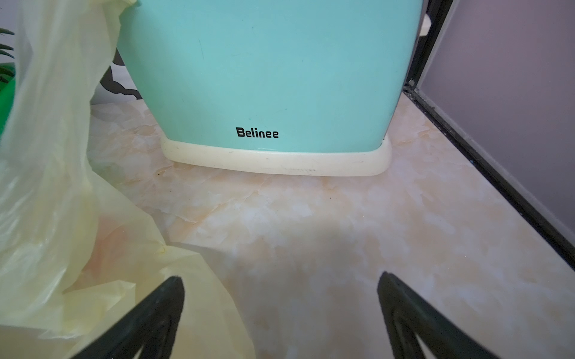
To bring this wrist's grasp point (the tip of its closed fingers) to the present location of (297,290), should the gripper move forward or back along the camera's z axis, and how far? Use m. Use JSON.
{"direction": "forward", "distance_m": 0.069}

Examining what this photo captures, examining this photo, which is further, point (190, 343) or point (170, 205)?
point (170, 205)

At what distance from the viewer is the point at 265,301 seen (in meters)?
0.161

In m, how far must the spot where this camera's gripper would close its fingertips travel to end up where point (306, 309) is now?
0.080

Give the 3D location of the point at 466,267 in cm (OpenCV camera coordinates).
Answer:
(15.4, 7.4, 16.7)

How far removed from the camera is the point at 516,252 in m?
0.172

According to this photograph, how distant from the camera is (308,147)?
0.667 feet

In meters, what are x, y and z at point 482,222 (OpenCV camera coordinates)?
(0.191, 0.044, 0.190)

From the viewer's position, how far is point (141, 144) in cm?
29.0

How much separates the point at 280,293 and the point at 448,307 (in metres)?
0.127

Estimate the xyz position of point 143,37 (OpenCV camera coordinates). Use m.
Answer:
(-0.110, -0.101, 0.162)

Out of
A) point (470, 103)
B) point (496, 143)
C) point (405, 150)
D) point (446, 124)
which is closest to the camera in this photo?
point (405, 150)

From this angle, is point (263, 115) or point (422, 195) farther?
point (422, 195)

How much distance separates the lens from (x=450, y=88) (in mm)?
347

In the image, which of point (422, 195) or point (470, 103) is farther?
point (470, 103)

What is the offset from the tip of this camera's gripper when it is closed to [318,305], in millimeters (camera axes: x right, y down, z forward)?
(29, 46, 62)

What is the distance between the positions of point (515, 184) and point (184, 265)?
1.270 ft

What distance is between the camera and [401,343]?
0.081m

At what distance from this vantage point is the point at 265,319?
0.504 feet

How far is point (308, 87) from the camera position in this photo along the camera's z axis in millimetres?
163

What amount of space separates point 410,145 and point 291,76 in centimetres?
19.1

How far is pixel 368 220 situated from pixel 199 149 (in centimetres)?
19.3

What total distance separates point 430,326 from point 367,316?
10.3 cm

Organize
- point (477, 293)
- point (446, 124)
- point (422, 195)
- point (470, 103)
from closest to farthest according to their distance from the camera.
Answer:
point (477, 293) → point (422, 195) → point (470, 103) → point (446, 124)

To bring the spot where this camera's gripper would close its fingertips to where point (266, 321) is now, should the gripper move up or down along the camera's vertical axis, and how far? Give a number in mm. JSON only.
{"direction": "down", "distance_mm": 55}

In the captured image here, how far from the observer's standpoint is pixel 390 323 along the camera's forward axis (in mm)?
89

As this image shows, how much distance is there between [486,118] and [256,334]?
0.394 meters
